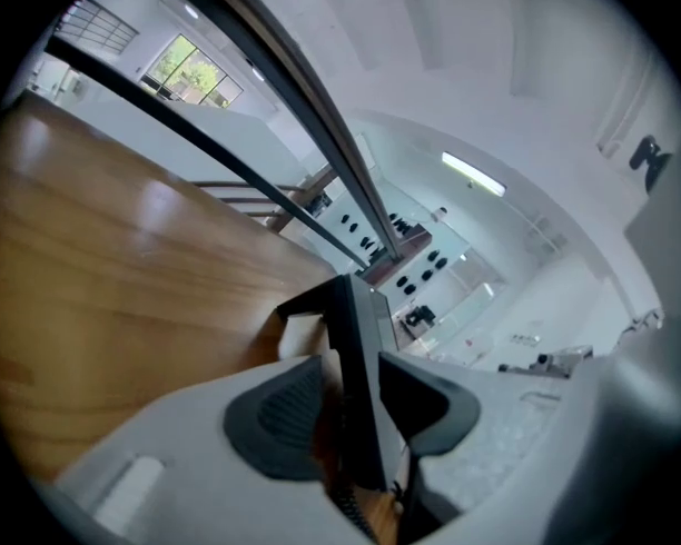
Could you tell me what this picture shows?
A gripper with dark fingertips is closing around a black object beside a glossy brown wooden surface, in a bright white room with dark metal bars and a window in the background.

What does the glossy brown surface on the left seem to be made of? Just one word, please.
Wood

Guess how far the spot at (355, 356) is from the lens. (Unit: metres)
It's about 0.12 meters away.

Estimate depth: the surface at (390, 254). (Unit: metres)
Somewhere near 1.07 meters.

distance from camera to the surface at (391, 270) in metres?
Somewhere near 1.27 meters.

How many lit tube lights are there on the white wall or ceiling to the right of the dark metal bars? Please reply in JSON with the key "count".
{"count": 1}

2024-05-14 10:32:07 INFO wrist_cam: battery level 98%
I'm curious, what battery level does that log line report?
The log line reports a battery level of 98%.

